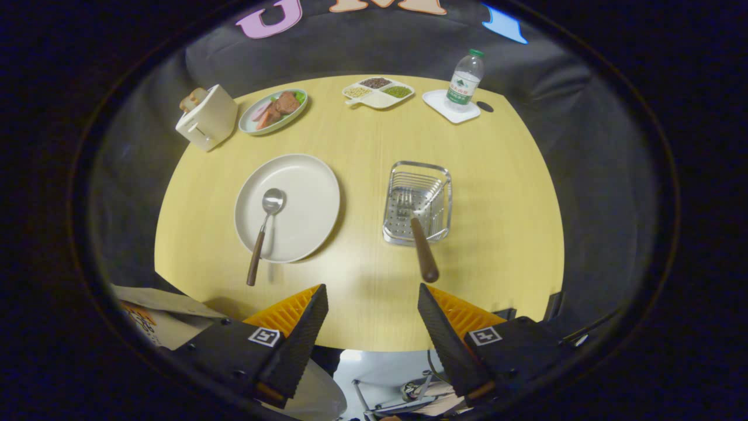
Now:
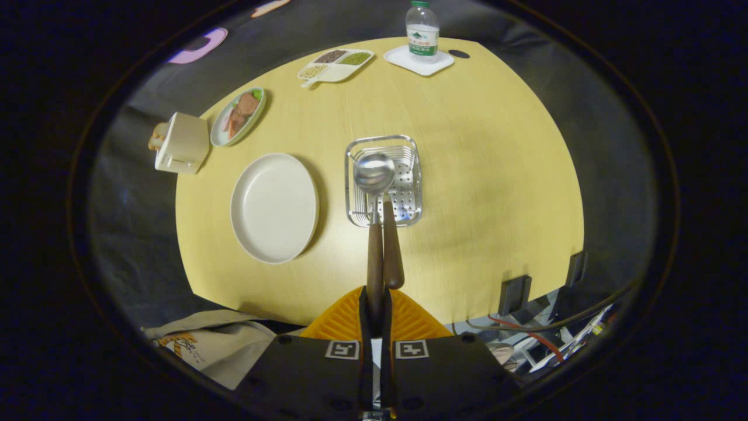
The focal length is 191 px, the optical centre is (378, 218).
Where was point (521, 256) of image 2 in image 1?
[509, 292]
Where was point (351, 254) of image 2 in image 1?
[354, 271]
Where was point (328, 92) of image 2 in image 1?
[366, 116]
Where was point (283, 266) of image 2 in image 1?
[276, 266]
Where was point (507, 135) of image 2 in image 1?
[511, 187]
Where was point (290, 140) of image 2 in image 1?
[321, 149]
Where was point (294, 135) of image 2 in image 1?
[326, 146]
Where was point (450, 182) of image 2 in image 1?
[459, 218]
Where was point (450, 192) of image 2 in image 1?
[457, 227]
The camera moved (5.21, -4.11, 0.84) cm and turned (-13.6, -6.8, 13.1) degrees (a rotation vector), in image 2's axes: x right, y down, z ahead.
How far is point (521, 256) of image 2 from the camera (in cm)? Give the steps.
Match in image 1: (509, 292)
Lens distortion: too large to triangulate
Estimated depth ≈ 25.0 cm
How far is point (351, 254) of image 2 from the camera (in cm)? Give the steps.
Match in image 1: (354, 271)
Lens distortion: too large to triangulate
Estimated depth ≈ 29.1 cm
